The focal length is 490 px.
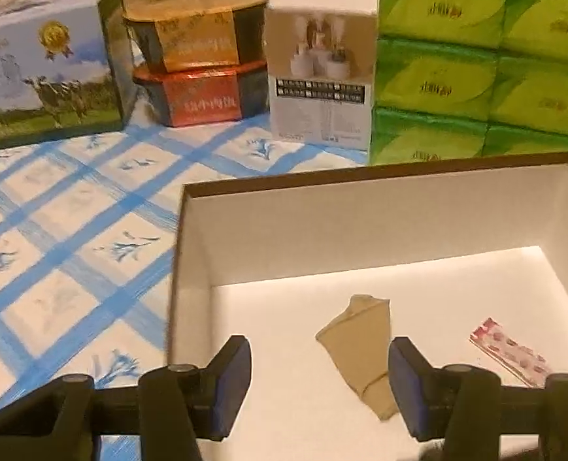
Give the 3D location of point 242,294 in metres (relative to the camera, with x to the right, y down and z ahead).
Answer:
(-0.038, 0.057, 0.439)

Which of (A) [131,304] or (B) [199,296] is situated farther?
(A) [131,304]

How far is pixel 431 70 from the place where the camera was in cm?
48.0

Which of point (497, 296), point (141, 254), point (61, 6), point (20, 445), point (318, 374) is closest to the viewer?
point (20, 445)

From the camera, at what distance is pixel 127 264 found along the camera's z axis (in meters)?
0.476

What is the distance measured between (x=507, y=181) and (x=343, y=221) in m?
0.149

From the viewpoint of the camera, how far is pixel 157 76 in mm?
629

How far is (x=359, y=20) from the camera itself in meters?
0.498

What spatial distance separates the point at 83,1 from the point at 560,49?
1.926 ft

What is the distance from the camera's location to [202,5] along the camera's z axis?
0.587m

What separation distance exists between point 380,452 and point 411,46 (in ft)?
1.276

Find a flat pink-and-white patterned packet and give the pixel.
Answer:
[511, 354]

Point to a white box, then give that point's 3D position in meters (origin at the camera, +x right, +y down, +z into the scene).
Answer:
[321,63], at (0.042, -0.194, 0.545)

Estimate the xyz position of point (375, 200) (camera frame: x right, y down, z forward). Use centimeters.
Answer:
(7.4, -2.5, 39.4)

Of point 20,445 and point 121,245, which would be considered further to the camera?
point 121,245

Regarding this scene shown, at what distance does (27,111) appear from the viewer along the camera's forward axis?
0.646 metres

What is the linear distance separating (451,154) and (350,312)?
246 millimetres

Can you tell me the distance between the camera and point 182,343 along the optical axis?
291 millimetres

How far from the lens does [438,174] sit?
0.383 metres
